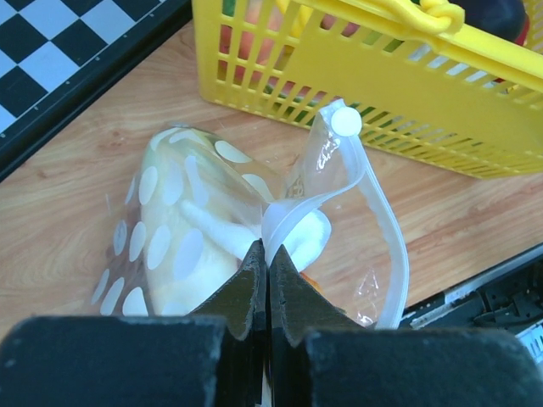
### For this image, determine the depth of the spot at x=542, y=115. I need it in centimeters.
About 27.7 centimeters.

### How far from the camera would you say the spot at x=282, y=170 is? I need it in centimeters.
About 41.0 centimeters.

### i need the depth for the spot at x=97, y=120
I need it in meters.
About 0.367 meters.

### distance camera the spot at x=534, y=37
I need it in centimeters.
About 45.7 centimeters.

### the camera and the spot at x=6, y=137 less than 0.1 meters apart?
No.

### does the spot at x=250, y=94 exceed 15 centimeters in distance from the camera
Yes.

